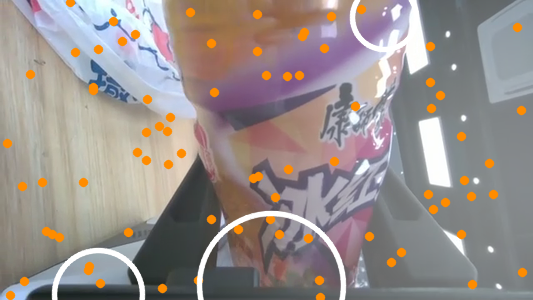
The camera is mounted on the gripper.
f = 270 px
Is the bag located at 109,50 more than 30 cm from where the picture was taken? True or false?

False

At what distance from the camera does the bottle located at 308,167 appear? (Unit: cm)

6.7 cm or so.

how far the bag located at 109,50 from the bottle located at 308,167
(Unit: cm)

The distance is about 12.0 cm.

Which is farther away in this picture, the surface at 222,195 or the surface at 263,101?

It would be the surface at 222,195.

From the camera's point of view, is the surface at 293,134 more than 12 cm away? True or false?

False

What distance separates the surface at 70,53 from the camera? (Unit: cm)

Approximately 13.6 cm.

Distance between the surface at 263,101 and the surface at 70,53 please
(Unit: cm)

12.8 cm

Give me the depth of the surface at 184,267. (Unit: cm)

It's roughly 6.6 cm from the lens.

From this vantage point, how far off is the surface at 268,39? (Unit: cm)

I'd say 5.4 cm.

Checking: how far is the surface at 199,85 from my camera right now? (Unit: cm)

That's 6.5 cm.

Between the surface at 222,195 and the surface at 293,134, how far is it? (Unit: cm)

roughly 3.3 cm

